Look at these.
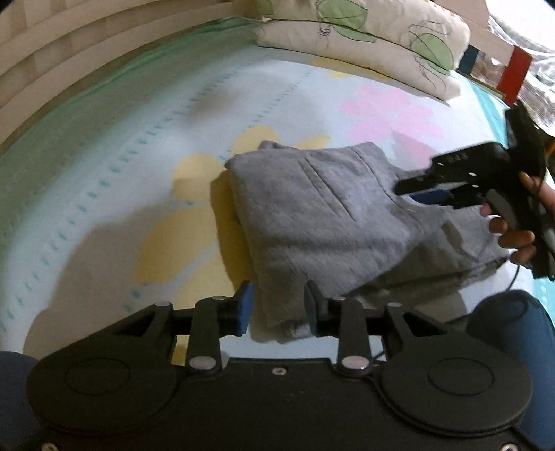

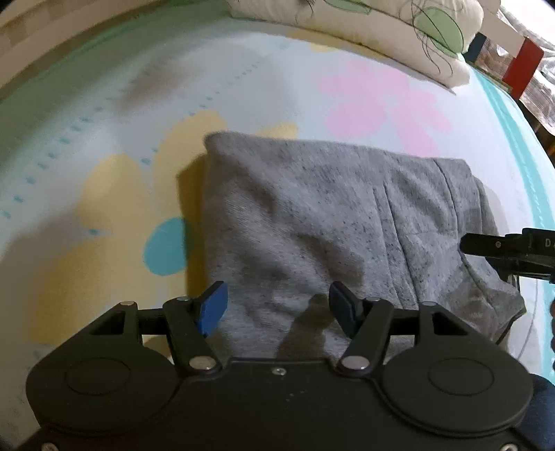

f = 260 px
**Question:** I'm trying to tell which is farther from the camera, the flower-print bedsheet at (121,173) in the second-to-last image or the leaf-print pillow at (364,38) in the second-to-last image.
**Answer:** leaf-print pillow

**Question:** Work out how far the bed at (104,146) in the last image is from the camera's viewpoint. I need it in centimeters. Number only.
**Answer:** 23.7

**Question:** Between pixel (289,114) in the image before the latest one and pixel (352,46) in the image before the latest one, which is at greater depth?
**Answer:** pixel (352,46) in the image before the latest one

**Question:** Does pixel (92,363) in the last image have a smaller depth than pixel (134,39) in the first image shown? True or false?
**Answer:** True.

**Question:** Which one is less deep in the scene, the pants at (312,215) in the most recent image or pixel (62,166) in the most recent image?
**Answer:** pants at (312,215) in the most recent image

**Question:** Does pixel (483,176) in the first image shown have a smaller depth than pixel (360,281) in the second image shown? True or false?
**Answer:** False.

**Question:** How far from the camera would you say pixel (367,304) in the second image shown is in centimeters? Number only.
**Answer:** 10.1

